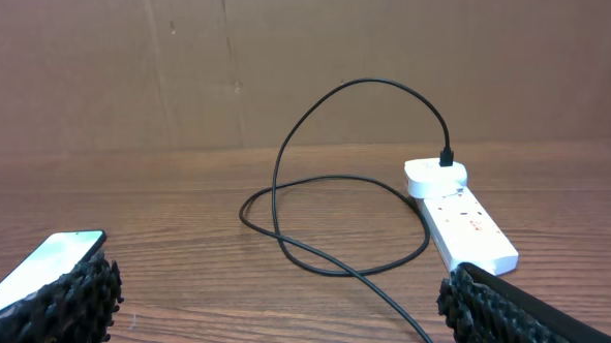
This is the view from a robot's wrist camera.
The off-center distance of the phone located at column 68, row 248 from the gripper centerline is 26.6 cm to the left.
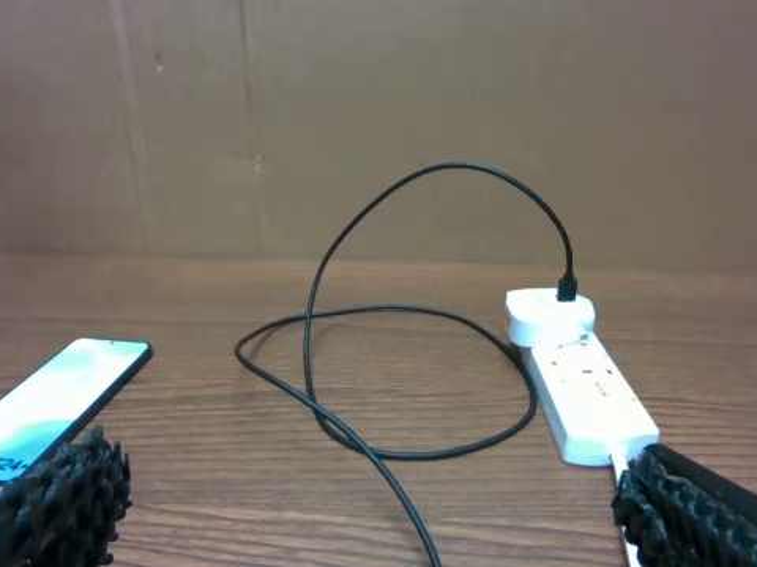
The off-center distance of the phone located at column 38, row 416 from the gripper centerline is 25.0 cm to the left.
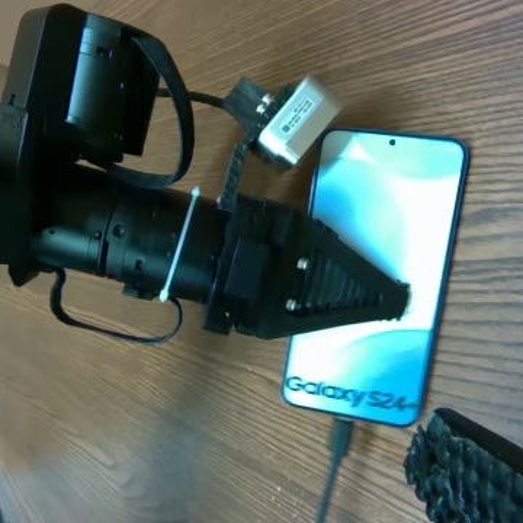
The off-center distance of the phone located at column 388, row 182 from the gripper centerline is 10.4 cm to the right.
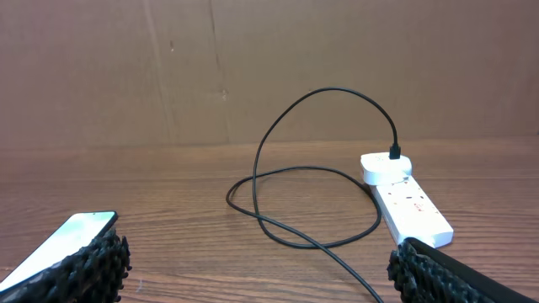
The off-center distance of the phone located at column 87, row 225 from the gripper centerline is 26.6 cm to the left.
